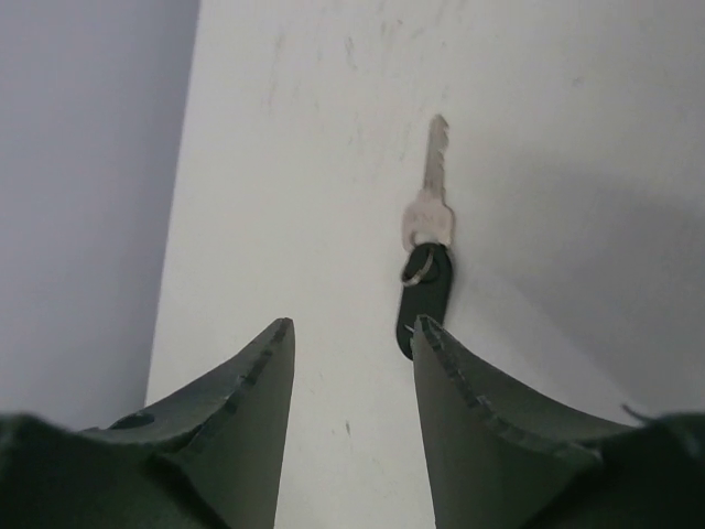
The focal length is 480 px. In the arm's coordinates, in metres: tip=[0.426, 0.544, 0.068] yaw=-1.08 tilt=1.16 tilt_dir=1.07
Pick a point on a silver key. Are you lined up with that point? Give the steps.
Silver key: pixel (426, 217)
Spot straight below the gripper: (448, 315)
Gap right in the image ≈ -0.011 m
Gap up in the image ≈ 0.037 m
Image right, in the arm's axes = (cos(yaw), sin(yaw)) = (cos(-1.08), sin(-1.08)) = (0.471, -0.882)
Image up, in the arm's axes = (-sin(yaw), cos(yaw)) = (0.882, 0.471)
Move = gap right * image right + gap up * image up = -0.011 * (0.471, -0.882) + 0.037 * (0.882, 0.471) = (0.027, 0.027) m
Target = tip + move = (0.426, 0.544) + (0.027, 0.027) = (0.453, 0.571) m
Length of the move = sqrt(0.027^2 + 0.027^2) = 0.038 m
Lined up (within 0.02 m)? 0.038 >= 0.02, so no
